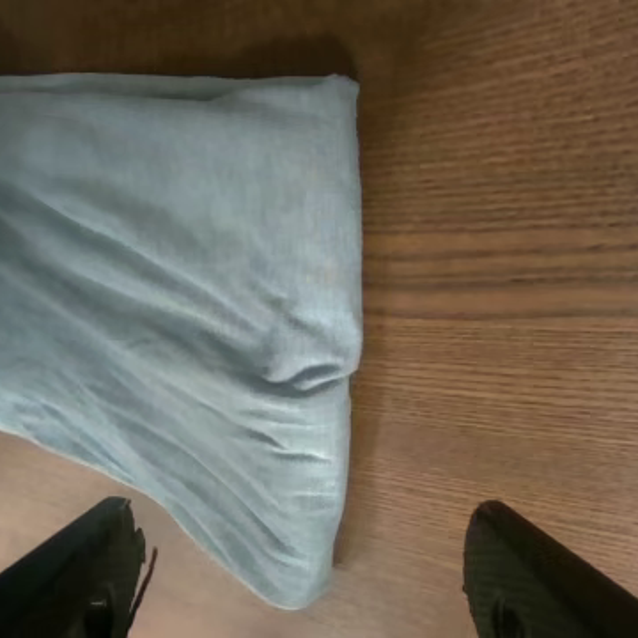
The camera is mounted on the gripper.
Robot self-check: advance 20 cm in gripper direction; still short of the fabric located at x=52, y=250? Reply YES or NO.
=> NO
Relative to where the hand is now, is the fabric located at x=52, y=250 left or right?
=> The answer is left.
